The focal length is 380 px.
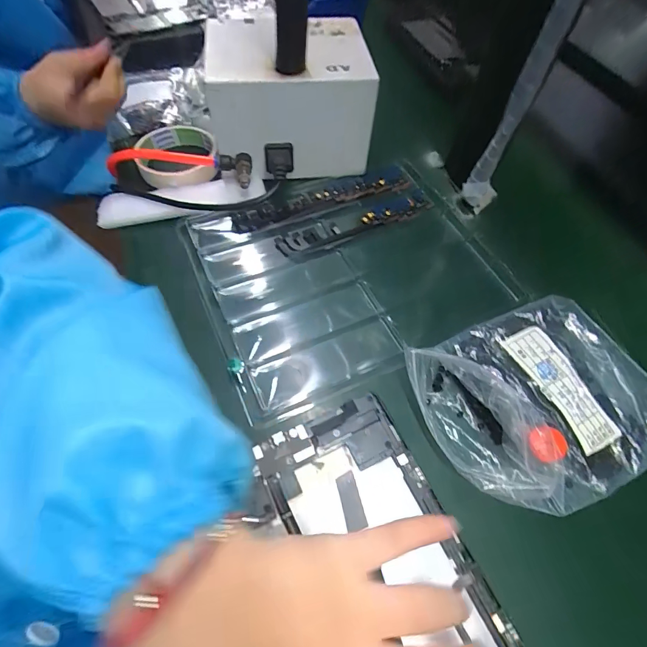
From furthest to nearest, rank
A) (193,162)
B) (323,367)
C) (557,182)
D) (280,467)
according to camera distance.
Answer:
(557,182), (193,162), (323,367), (280,467)

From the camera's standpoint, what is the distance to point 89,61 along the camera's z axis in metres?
0.36

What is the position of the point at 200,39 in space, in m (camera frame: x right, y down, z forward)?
(-0.172, -0.398, 0.527)

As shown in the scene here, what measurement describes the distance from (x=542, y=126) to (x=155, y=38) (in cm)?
70.9

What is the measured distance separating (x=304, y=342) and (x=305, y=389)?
1.63 inches

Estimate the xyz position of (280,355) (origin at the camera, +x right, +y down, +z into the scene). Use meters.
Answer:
(-0.035, 0.026, 0.305)

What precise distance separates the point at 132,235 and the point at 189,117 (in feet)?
0.63

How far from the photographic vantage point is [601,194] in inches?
33.74

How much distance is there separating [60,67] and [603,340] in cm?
55.7

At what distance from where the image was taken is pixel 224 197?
0.40 m

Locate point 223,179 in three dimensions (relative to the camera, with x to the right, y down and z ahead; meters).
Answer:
(-0.106, -0.152, 0.399)

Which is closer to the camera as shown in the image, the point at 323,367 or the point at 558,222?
the point at 323,367

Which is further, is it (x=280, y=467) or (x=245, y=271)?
(x=245, y=271)

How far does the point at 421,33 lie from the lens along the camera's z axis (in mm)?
608

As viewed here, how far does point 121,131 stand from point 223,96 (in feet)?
0.60

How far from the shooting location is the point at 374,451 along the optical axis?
0.801 ft

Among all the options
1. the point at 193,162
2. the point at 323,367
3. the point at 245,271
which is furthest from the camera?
the point at 193,162

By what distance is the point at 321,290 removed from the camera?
33.6 cm

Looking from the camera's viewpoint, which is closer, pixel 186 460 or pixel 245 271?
pixel 186 460

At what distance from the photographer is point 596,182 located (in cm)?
84.0

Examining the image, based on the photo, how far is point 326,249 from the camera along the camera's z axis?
36.1cm

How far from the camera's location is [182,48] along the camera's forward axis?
54.1cm

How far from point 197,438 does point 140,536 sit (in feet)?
0.12
